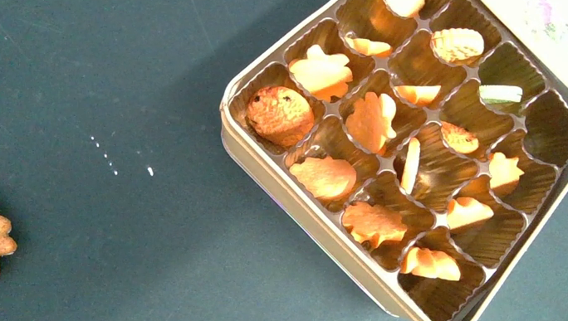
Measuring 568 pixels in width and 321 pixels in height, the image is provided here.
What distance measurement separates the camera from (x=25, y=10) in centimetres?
24.1

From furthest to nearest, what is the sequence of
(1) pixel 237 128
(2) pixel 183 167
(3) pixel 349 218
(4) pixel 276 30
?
(4) pixel 276 30 > (2) pixel 183 167 > (3) pixel 349 218 > (1) pixel 237 128

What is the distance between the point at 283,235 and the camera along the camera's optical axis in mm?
233

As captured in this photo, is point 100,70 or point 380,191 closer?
point 380,191

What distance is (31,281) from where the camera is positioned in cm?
20.4

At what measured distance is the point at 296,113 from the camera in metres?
0.212

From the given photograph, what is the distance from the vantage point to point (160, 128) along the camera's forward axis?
23.6 cm

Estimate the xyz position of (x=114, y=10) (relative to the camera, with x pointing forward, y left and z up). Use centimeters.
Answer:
(25.0, 11.5, 10.2)

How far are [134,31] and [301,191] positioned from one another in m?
0.165

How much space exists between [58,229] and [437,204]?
0.223 m

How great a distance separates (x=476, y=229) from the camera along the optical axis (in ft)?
0.735

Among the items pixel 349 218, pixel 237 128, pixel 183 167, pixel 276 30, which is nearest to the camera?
pixel 237 128

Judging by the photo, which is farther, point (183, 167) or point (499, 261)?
point (183, 167)

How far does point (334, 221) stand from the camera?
18.3 centimetres

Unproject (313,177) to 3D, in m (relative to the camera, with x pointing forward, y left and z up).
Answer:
(0.210, -0.017, -0.010)

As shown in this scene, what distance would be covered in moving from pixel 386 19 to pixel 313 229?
0.146m

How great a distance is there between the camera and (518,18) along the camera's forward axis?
0.304m

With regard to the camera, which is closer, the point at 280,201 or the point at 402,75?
the point at 280,201

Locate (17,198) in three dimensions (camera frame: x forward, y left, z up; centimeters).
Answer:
(21.4, 15.7, -2.3)

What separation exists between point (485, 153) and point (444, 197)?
0.133 ft

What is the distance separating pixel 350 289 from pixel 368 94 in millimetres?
126

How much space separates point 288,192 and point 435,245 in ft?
0.311

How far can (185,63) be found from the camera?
250 mm
